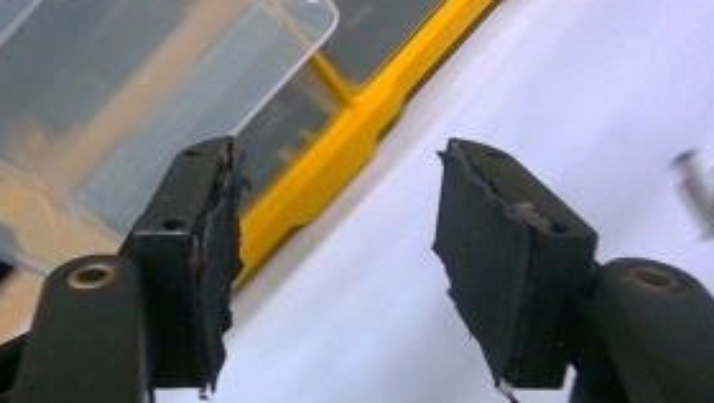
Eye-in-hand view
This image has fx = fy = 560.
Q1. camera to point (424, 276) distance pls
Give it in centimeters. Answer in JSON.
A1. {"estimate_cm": 25}

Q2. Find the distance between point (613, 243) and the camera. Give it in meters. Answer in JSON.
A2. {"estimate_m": 0.22}

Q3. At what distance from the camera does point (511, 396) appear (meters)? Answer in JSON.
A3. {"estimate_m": 0.20}

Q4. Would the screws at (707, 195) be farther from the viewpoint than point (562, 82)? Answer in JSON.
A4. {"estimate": false}

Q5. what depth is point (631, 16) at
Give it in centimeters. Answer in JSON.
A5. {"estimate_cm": 26}

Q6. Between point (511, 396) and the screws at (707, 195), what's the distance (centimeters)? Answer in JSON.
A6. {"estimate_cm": 10}

